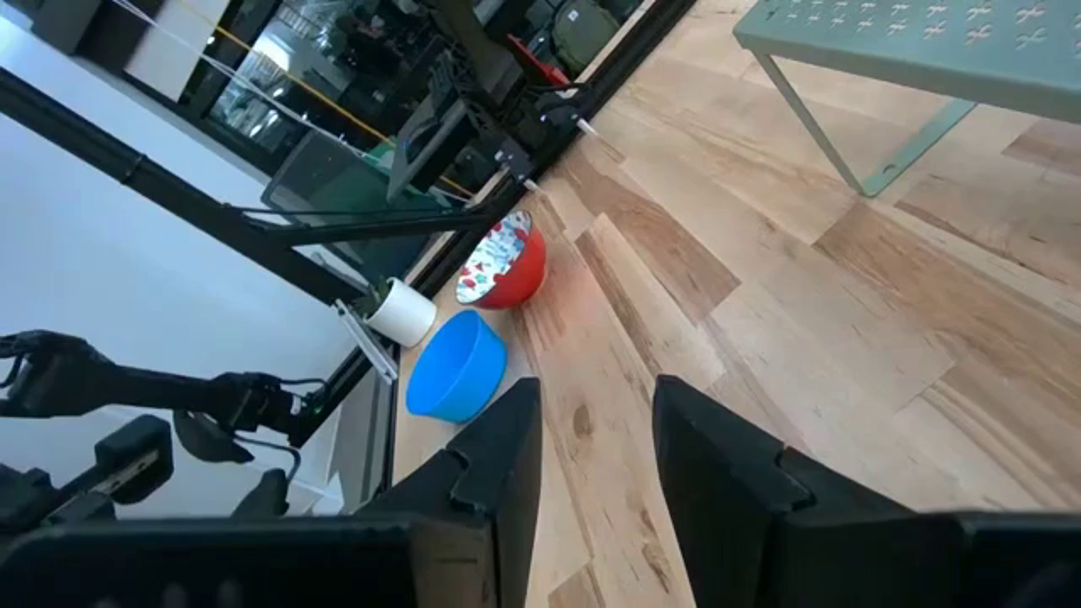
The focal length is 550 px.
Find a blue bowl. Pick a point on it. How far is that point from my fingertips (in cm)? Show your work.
Where the fingertips would meet: pixel (600, 398), depth: about 10.9 cm
Blue bowl: pixel (463, 389), depth: about 52.2 cm
Ahead = object depth - fingertip depth = 52.2 - 10.9 = 41.3 cm
Right of the fingertips: about -9.0 cm
Down from the fingertips: about 6.1 cm
Straight-line distance = sqrt(ahead^2 + right^2 + down^2) = sqrt(41.3^2 + (-9.0)^2 + 6.1^2) = 42.7 cm
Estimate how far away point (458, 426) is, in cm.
56.0
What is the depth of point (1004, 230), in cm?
25.7
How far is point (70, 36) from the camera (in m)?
3.005
